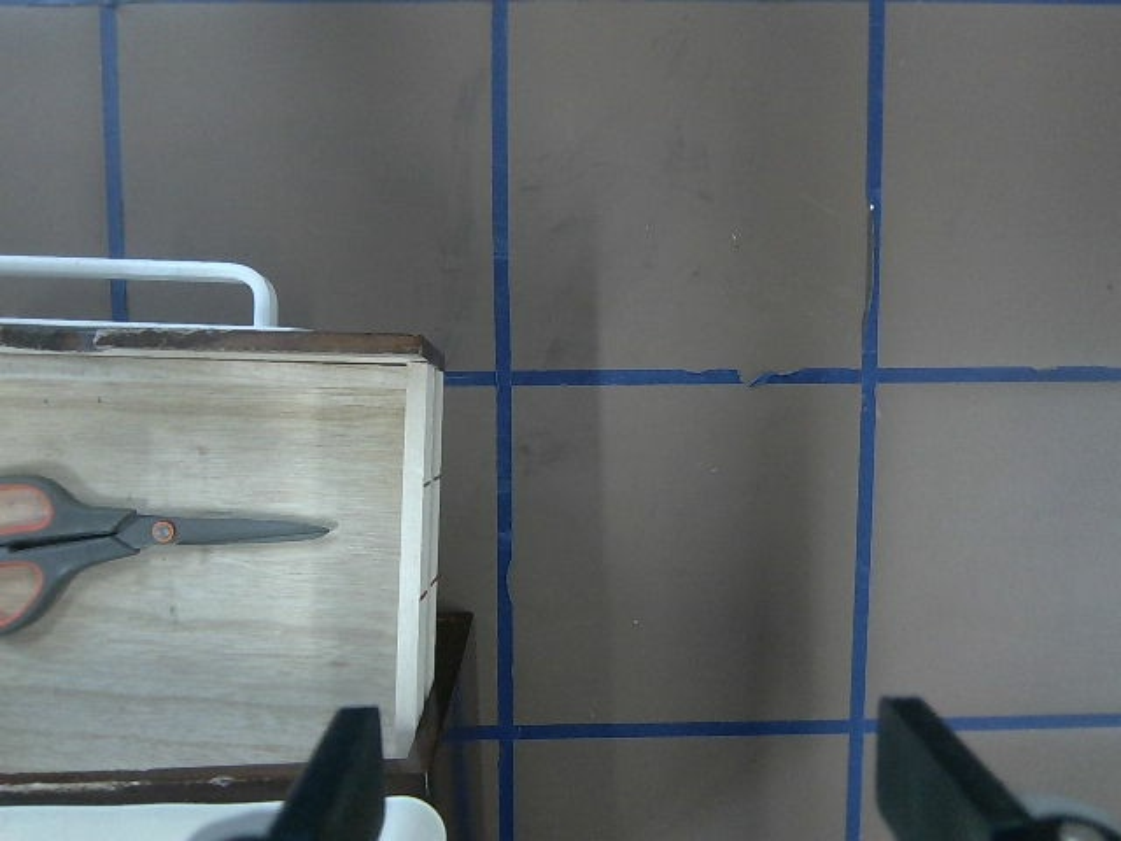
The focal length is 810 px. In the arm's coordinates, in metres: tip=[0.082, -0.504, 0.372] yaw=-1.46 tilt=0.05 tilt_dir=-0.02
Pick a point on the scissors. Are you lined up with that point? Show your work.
Scissors: pixel (56, 535)
Where the gripper would land: (580, 486)
Error right in the image ≈ -0.265 m
Error up in the image ≈ -0.005 m
Image right, in the arm's axes = (cos(yaw), sin(yaw)) = (cos(-1.46), sin(-1.46)) = (0.111, -0.994)
Image up, in the arm's axes = (-sin(yaw), cos(yaw)) = (0.994, 0.111)
Move = error right * image right + error up * image up = -0.265 * (0.111, -0.994) + (-0.005) * (0.994, 0.111) = (-0.034, 0.263) m
Goal = tip + move = (0.082, -0.504) + (-0.034, 0.263) = (0.048, -0.241) m
Distance to move = sqrt((-0.034)^2 + 0.263^2) = 0.265 m
Lined up (within 0.02 m)? 0.265 >= 0.02, so no
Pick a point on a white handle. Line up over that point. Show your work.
White handle: pixel (13, 267)
Where the gripper would land: (580, 486)
Error right in the image ≈ -0.269 m
Error up in the image ≈ 0.125 m
Image right, in the arm's axes = (cos(yaw), sin(yaw)) = (cos(-1.46), sin(-1.46)) = (0.111, -0.994)
Image up, in the arm's axes = (-sin(yaw), cos(yaw)) = (0.994, 0.111)
Move = error right * image right + error up * image up = -0.269 * (0.111, -0.994) + 0.125 * (0.994, 0.111) = (0.094, 0.281) m
Goal = tip + move = (0.082, -0.504) + (0.094, 0.281) = (0.176, -0.223) m
Distance to move = sqrt(0.094^2 + 0.281^2) = 0.296 m
Lined up to begin with (within 0.02 m)? 0.296 >= 0.02, so no
